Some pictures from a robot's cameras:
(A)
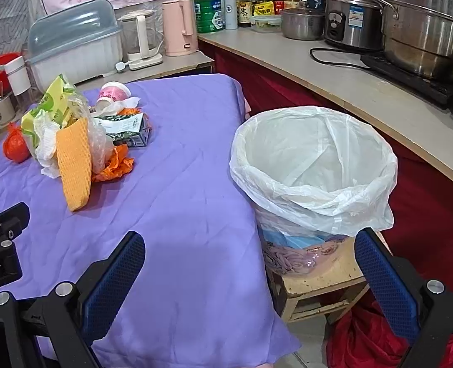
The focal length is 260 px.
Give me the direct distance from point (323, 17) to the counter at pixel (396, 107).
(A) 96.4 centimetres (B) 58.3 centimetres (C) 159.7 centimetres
B
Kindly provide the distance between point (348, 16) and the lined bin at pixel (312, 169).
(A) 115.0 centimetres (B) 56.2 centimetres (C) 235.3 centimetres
B
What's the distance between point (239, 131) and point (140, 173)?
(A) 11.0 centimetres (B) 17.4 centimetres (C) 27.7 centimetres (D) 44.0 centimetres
B
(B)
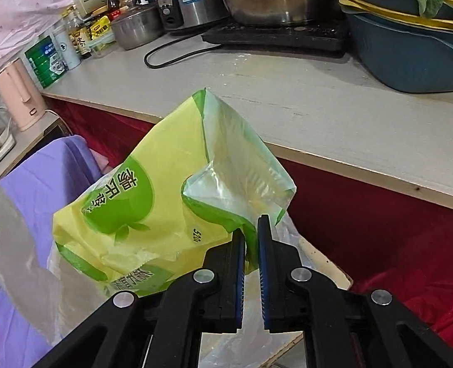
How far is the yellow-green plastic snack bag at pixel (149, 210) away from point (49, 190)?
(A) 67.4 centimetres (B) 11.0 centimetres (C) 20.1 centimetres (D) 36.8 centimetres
D
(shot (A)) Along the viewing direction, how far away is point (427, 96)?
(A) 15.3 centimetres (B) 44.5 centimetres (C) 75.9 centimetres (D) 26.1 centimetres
B
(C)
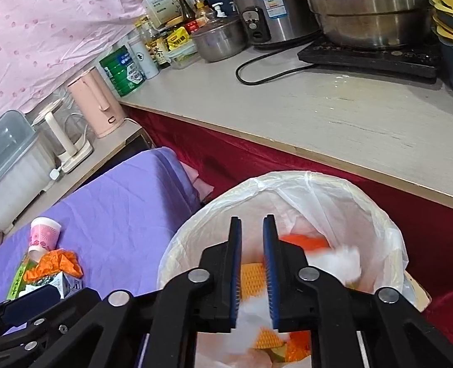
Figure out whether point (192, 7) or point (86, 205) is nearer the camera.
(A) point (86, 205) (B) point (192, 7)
A
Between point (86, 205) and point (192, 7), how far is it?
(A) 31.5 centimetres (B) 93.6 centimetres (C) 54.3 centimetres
B
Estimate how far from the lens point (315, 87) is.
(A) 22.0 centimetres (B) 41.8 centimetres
B
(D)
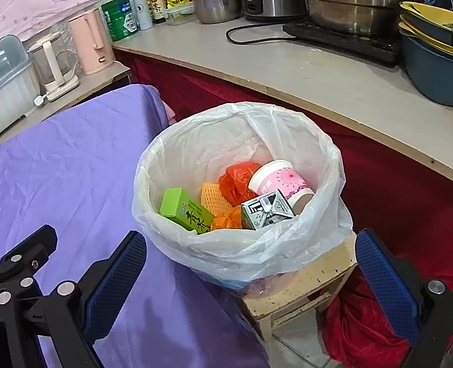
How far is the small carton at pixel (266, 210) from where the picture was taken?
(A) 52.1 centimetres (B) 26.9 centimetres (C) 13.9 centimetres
B
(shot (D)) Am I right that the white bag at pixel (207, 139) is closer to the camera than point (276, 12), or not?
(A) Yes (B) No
A
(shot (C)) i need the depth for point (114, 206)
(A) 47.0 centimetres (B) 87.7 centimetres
A
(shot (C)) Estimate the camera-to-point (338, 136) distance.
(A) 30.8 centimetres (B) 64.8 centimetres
A
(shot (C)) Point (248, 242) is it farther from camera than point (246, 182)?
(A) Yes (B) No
A
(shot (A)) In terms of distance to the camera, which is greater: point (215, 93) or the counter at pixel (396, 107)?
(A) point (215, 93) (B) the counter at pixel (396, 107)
A
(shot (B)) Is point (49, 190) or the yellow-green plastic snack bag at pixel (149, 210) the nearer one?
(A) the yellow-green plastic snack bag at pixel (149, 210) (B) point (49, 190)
A
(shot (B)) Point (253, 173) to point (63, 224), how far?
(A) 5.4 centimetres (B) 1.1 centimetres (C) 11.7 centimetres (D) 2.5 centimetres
C
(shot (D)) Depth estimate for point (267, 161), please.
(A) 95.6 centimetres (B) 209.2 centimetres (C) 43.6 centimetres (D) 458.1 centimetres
C
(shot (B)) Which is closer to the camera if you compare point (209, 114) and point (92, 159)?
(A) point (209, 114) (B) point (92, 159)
A
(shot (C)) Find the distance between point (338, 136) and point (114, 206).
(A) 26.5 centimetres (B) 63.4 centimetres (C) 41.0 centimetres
C
